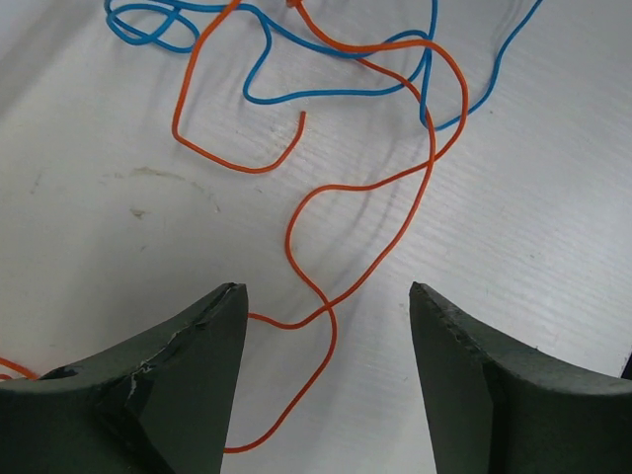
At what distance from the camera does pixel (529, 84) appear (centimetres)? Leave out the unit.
18.2

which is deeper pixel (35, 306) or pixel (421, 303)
pixel (35, 306)

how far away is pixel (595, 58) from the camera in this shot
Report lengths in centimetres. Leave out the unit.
18.5

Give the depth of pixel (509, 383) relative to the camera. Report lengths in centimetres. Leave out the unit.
6.6

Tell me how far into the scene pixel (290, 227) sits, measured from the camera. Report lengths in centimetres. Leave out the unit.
17.3

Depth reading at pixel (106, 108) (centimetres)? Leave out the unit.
15.9

